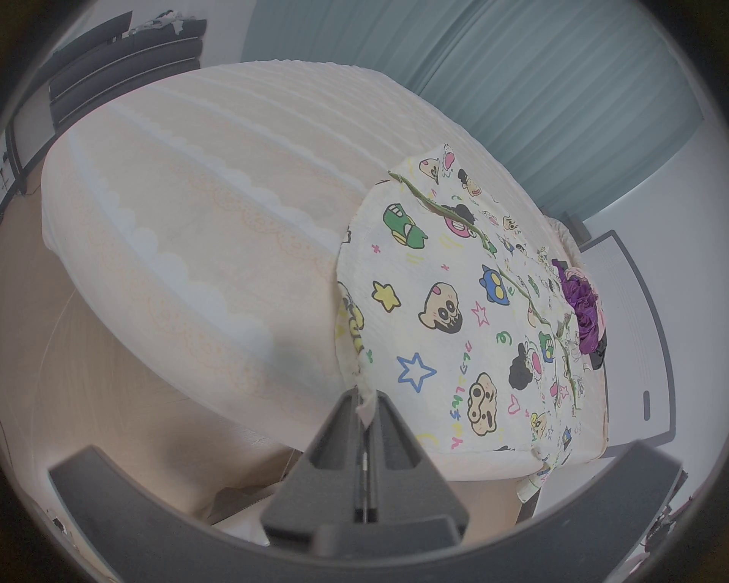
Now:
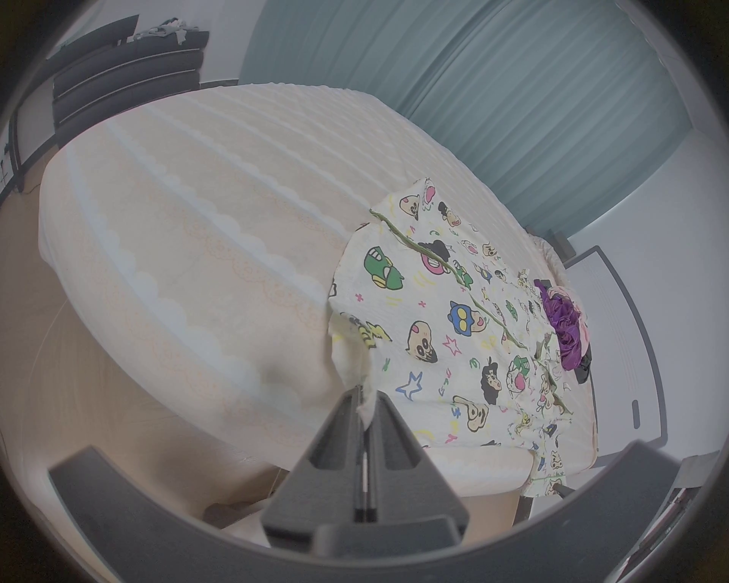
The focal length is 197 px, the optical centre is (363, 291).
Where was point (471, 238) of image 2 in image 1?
[491, 209]
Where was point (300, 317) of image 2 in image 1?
[319, 271]
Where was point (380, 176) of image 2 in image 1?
[396, 142]
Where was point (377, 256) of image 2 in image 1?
[398, 212]
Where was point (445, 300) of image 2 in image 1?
[475, 263]
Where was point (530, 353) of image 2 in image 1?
[553, 330]
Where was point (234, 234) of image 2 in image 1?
[244, 187]
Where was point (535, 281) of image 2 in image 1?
[553, 261]
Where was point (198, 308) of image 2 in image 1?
[202, 260]
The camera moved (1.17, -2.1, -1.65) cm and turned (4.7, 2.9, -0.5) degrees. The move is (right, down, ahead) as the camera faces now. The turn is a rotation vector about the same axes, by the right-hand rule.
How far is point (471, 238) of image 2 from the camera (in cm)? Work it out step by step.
Same point in image 1: (491, 209)
Lens distortion: too large to triangulate
Depth by eye ≈ 34.1 cm
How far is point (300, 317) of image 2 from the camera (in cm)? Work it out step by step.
Same point in image 1: (319, 271)
Lens distortion: small
Corrected for the turn = (319, 271) rotated by (-4.7, -2.9, 0.5) degrees = (309, 287)
Parallax in y = 287 − 317 = -30 px
Pixels from centre = 287 − 291 = -4 px
Depth = (focal length × move down − pixels from centre × move ahead) / parallax = (197 × (-2.1) − (-4) × (-1.65)) / (-30) = (-413.7 − 6.6) / (-30) = -420.3 / (-30) = 14.0 cm
